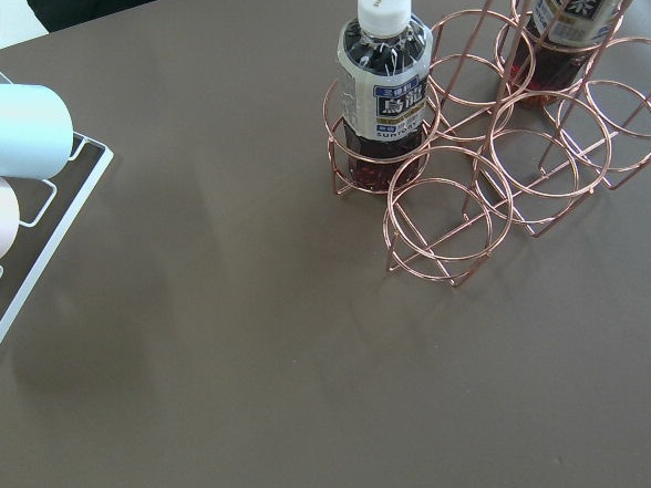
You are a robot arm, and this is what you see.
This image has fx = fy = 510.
Point x=359, y=178 — depth in centimetres? A rough figure will do. Tell me briefly.
Answer:
It's 46 cm away.
What's the z-distance of point x=331, y=22 from the camera in centimetres? A rough figure will do. Tell me briefly.
Answer:
Depth: 54 cm.
Estimate how far point x=371, y=413 lies from point x=359, y=178 in the physical scene. Report lengths in centimetres. A rough figure will do. Tell me briefly.
Answer:
Roughly 20 cm.
How far away does point x=236, y=376 sit from the point where this was shot in centimetres? A rough figure will do. Tell me briefly.
Answer:
Depth: 44 cm.
I wonder if point x=276, y=91 is further away from the camera than point x=371, y=413. True or false?
Answer:
true
